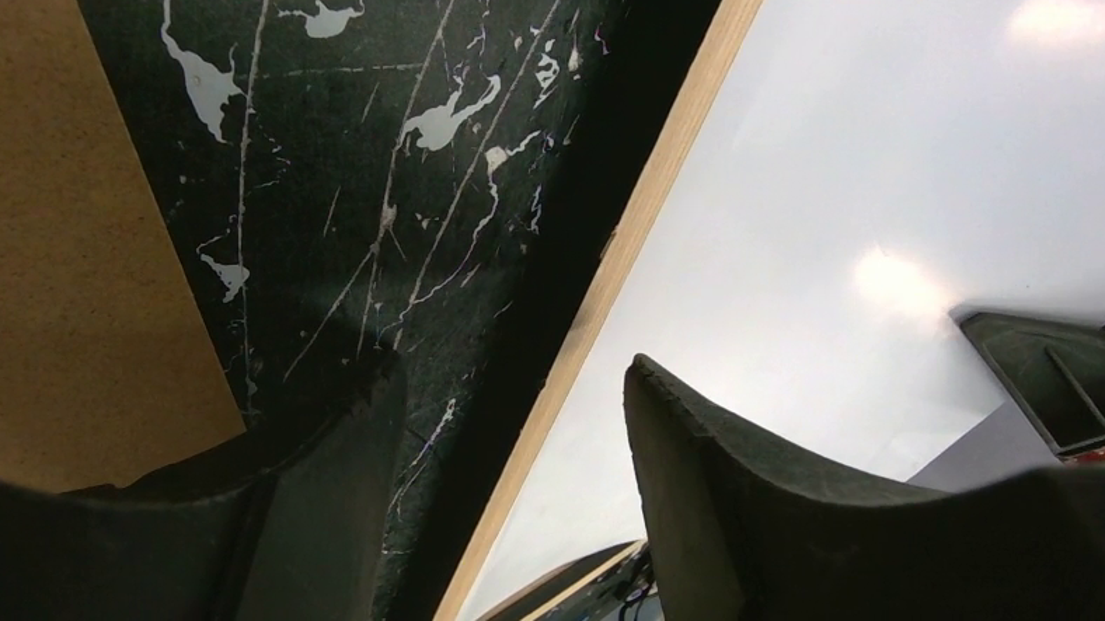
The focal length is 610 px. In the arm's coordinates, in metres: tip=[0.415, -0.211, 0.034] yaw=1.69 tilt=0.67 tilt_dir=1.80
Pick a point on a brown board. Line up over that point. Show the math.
Brown board: at (84, 397)
Where the gripper would land: (470, 319)
Offset right in the picture ≈ -0.076 m
Offset up in the picture ≈ 0.036 m, ignoring height (the point only appears below the landing spot because of the viewpoint)
Picture right, in the arm's axes = (cos(yaw), sin(yaw)) = (cos(1.69), sin(1.69)) = (-0.119, 0.993)
Picture up, in the arm's axes = (-sin(yaw), cos(yaw)) = (-0.993, -0.119)
Move = offset right × picture right + offset up × picture up = -0.076 × (-0.119, 0.993) + 0.036 × (-0.993, -0.119) = (-0.027, -0.080) m
New position = tip + move = (0.415, -0.211) + (-0.027, -0.080) = (0.388, -0.291) m
Distance to move = √((-0.027)² + (-0.080)²) = 0.084 m
Lined up before moving (within 0.02 m)? 0.084 ≥ 0.02, so no
